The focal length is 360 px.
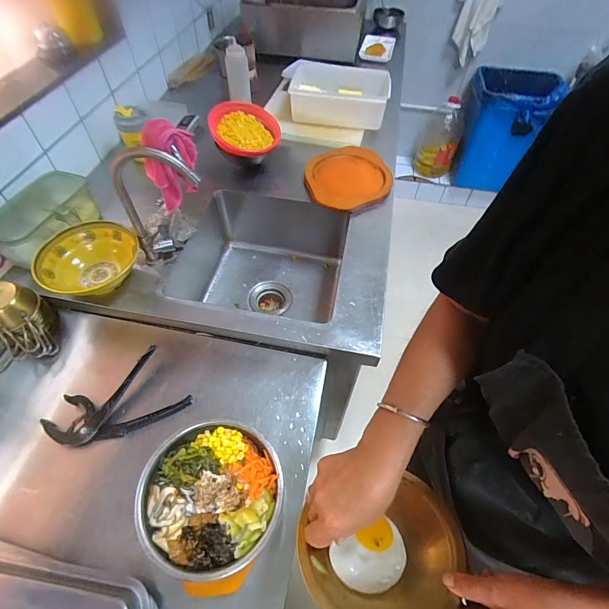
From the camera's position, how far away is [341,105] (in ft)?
3.35

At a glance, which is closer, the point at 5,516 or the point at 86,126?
the point at 5,516

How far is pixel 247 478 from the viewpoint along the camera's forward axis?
48.6 cm

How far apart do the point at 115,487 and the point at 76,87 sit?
89.8 cm

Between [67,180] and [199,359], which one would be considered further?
[67,180]

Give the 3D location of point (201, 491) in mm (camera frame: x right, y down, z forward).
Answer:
(-139, 252, 477)

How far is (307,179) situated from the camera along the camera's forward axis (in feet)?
3.00

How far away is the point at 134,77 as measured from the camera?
3.636ft

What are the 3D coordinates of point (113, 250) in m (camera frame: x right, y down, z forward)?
(-0.400, -0.113, 0.741)

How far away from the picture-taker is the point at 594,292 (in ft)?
0.72

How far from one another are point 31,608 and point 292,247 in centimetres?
86.7

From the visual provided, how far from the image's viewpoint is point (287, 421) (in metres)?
0.60

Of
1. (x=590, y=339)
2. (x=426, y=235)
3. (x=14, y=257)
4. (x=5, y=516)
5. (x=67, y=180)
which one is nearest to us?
(x=590, y=339)

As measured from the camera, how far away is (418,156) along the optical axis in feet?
6.53

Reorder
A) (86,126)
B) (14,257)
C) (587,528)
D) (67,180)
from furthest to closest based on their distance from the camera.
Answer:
(86,126)
(67,180)
(14,257)
(587,528)

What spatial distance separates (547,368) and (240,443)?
402 mm

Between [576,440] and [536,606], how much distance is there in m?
0.17

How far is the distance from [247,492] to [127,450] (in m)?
0.22

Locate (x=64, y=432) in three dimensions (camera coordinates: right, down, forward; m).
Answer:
(-0.385, 0.206, 0.566)

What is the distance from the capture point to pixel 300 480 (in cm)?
54.6

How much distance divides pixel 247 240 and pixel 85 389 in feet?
1.83

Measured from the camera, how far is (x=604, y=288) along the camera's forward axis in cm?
21.4
